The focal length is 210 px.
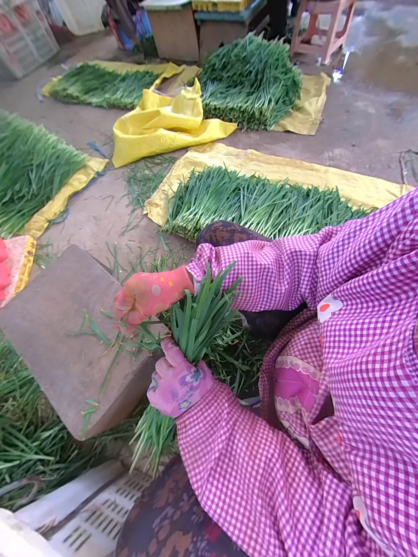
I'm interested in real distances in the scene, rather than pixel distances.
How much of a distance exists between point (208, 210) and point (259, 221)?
0.656ft

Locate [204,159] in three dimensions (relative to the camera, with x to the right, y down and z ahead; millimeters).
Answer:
(-23, -600, 1036)

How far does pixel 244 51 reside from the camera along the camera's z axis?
1.084 m

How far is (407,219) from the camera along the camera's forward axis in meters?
0.191

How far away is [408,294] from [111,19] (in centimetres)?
234.1

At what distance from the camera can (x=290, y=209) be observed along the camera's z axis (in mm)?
725

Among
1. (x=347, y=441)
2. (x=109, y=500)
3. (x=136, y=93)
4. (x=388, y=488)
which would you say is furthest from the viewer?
(x=136, y=93)

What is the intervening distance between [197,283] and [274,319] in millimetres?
190

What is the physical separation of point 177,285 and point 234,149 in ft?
3.411

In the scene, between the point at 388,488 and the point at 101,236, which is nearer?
the point at 388,488

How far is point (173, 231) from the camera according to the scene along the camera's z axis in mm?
874

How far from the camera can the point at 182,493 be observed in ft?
0.889

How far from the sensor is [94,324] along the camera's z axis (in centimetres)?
52.2

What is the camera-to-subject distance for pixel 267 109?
3.492 ft

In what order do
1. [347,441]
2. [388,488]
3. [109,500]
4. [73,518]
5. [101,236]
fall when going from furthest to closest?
[101,236], [109,500], [73,518], [347,441], [388,488]

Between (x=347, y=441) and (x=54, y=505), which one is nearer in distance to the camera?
(x=347, y=441)

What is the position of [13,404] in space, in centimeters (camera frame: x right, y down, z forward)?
(-60.9, 39.3, 64.3)

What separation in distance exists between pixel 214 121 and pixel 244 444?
1.342 metres

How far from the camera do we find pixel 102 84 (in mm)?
1340

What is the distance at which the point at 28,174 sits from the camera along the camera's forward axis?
963 mm

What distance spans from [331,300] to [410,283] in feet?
0.328

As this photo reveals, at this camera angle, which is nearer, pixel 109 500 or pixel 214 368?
pixel 109 500

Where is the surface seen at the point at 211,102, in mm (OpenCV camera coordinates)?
(13, -945, 1102)
